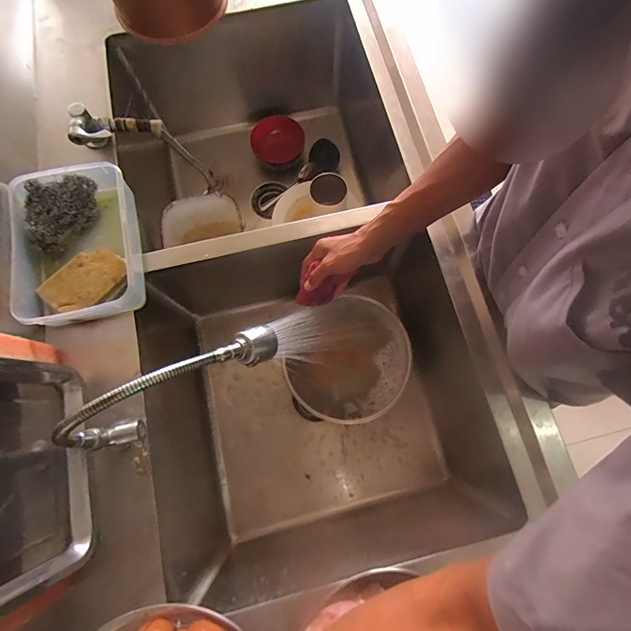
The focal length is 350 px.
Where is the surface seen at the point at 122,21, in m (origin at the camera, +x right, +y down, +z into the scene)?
(-0.380, -0.582, 0.703)

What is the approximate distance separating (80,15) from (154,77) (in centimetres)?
16.8

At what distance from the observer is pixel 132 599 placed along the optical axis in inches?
19.81

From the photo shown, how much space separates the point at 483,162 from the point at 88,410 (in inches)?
21.40

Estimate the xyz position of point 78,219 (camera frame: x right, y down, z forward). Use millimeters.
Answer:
(-380, -156, 579)

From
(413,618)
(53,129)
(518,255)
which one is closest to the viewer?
(413,618)

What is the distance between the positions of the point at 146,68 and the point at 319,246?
667 millimetres

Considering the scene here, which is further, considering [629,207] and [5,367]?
[5,367]

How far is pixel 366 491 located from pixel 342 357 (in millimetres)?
294

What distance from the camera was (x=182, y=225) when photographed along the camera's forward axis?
2.627 ft

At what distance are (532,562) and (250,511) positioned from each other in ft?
2.10

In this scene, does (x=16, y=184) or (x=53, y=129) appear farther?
(x=53, y=129)

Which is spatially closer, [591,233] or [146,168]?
[591,233]

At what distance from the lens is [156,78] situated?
879 millimetres

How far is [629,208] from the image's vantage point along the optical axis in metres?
0.20

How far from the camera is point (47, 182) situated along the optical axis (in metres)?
0.56

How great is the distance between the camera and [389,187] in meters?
0.91

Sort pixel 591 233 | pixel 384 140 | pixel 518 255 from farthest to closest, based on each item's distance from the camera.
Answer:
pixel 384 140 > pixel 518 255 > pixel 591 233

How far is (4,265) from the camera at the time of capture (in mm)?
530

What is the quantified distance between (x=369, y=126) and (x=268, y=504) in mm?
907

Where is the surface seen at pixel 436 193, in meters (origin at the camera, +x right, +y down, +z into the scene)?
(0.169, -0.170, 0.486)

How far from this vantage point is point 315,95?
100.3 cm

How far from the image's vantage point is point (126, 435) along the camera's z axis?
475 millimetres
